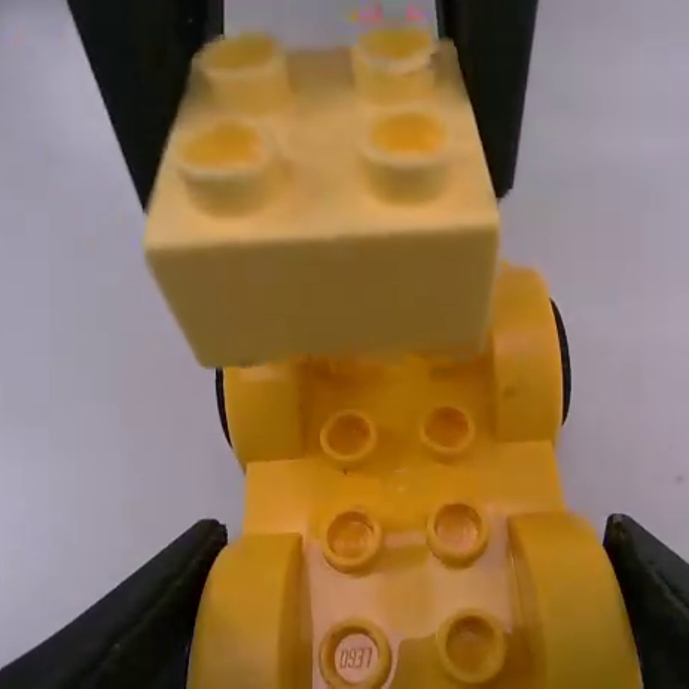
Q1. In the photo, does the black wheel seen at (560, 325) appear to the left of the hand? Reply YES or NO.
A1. NO

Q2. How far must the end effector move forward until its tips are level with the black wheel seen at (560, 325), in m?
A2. 0.024 m

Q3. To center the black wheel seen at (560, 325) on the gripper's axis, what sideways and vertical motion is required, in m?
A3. 0.026 m to the right / 0.030 m up

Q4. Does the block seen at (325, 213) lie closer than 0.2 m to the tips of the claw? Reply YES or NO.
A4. YES

